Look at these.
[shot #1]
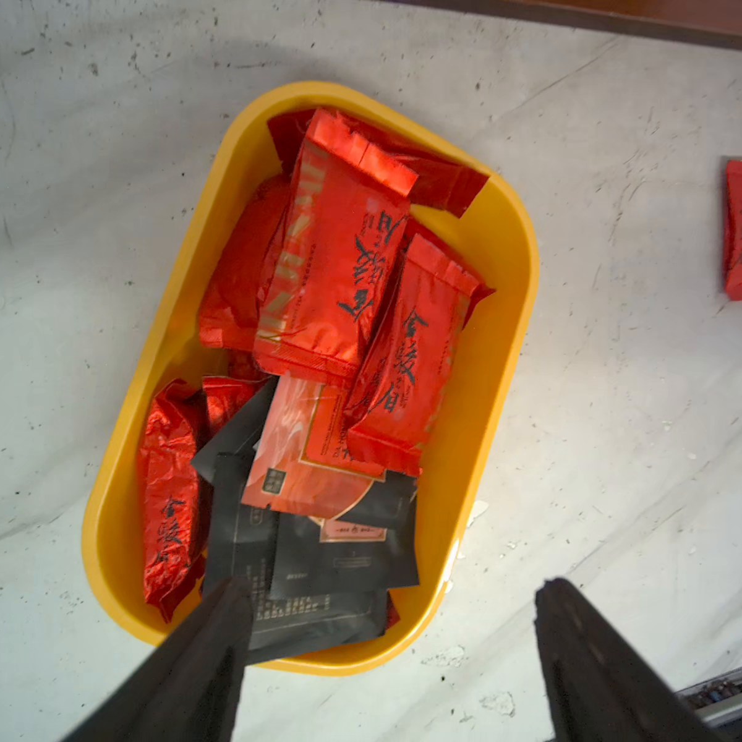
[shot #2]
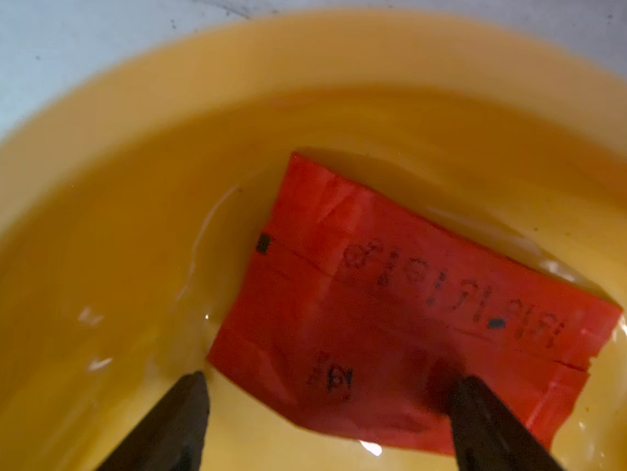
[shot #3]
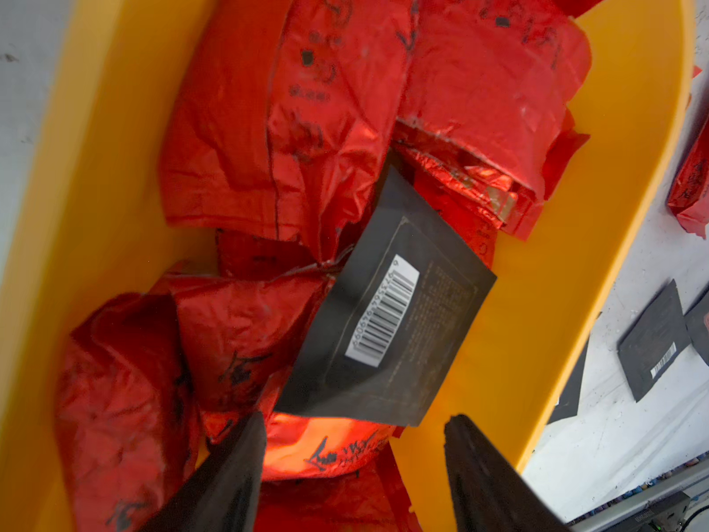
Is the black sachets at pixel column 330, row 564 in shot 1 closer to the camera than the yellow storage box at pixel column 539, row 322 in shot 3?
No

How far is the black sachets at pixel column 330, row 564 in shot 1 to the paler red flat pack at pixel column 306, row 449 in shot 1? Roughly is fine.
53 mm

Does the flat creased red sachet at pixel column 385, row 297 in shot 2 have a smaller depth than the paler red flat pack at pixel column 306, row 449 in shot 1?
Yes

